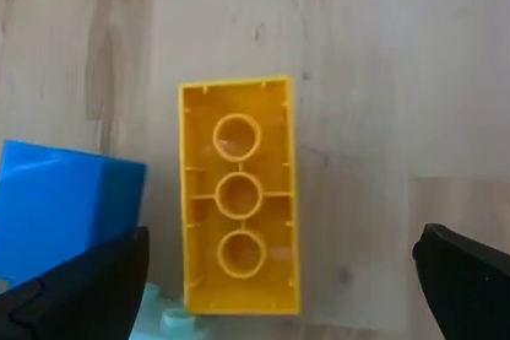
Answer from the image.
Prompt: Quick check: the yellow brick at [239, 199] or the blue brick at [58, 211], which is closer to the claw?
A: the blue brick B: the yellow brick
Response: B: the yellow brick

